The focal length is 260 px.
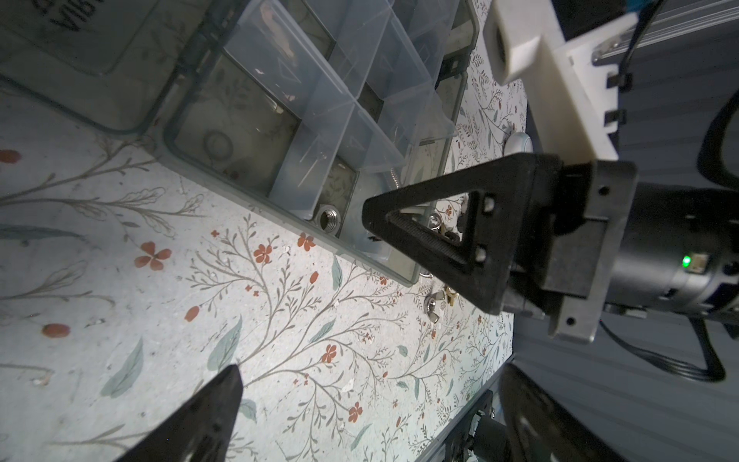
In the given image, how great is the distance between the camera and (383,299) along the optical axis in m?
0.28

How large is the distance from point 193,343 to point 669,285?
0.23 meters

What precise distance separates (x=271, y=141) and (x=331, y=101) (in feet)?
0.16

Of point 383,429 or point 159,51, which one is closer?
point 159,51

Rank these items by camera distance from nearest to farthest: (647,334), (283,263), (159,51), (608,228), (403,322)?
(608,228) < (159,51) < (283,263) < (403,322) < (647,334)

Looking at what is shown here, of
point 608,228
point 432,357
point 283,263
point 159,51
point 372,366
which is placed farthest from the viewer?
point 432,357

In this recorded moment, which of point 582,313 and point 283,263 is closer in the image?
point 582,313

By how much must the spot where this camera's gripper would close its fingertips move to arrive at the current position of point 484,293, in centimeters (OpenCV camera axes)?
(5.3, -2.4, 2.4)

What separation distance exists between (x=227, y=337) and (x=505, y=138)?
1.971ft

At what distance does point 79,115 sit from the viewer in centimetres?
11.1

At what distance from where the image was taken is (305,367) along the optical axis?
0.678 feet

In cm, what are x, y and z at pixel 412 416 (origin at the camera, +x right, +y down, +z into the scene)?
(5.4, 22.1, 33.1)

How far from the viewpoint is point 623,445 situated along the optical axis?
566 millimetres

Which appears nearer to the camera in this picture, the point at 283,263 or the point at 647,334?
the point at 283,263

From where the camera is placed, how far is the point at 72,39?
0.10 m

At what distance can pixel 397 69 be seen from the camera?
21.1 centimetres

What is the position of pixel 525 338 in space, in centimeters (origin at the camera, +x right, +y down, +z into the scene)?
(41.9, 27.2, 70.0)

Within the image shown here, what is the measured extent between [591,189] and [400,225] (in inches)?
3.10

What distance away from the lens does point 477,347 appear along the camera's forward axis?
0.49m

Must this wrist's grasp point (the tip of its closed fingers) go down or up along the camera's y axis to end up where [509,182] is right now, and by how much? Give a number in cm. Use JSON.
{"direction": "up", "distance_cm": 7.0}

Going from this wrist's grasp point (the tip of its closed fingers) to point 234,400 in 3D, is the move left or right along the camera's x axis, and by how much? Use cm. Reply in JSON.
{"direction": "left", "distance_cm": 4.6}

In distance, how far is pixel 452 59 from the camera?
11.96 inches

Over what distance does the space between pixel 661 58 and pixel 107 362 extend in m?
0.95

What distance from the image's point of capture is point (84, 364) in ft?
0.39

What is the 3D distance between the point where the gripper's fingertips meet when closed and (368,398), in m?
0.20

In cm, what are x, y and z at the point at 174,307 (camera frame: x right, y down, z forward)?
(-10.6, 3.9, 14.1)

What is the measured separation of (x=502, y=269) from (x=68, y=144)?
19.3cm
